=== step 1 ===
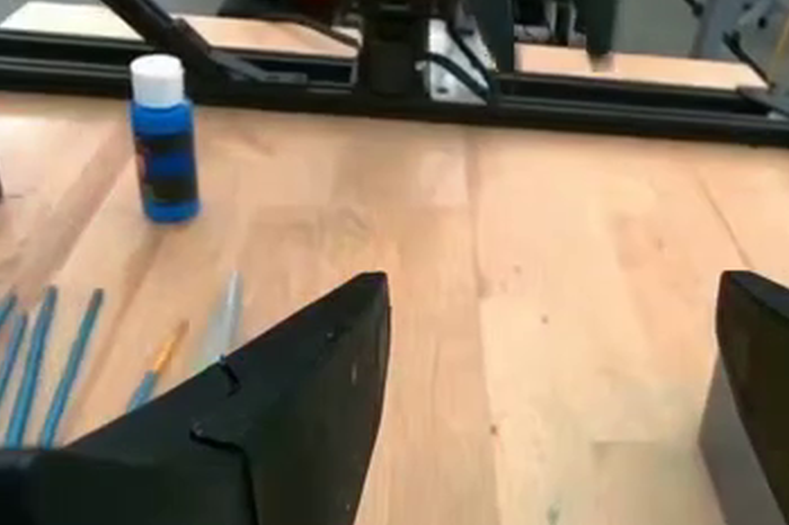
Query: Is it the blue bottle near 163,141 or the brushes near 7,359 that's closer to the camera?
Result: The brushes
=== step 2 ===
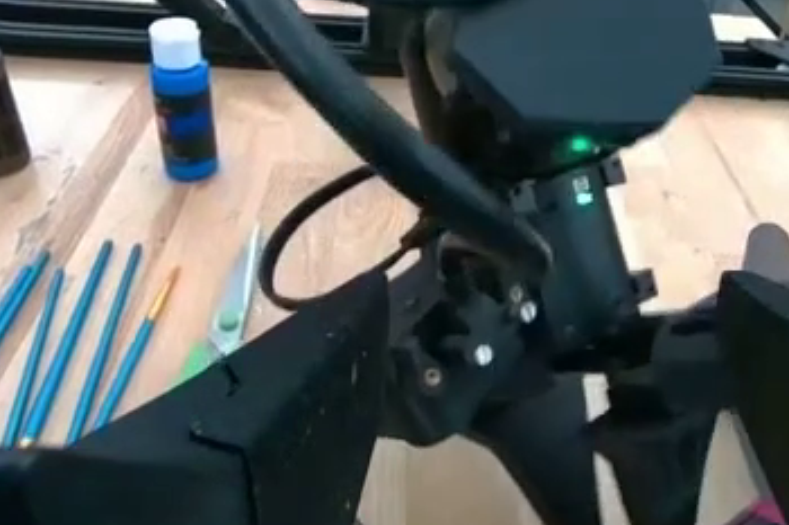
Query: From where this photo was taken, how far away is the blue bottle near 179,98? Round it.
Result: 43 cm
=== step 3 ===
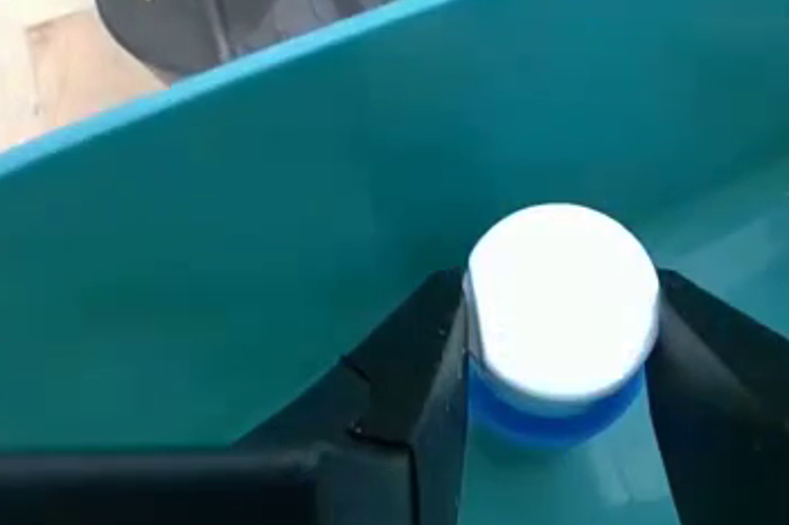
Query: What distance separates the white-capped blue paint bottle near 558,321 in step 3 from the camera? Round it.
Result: 9 cm
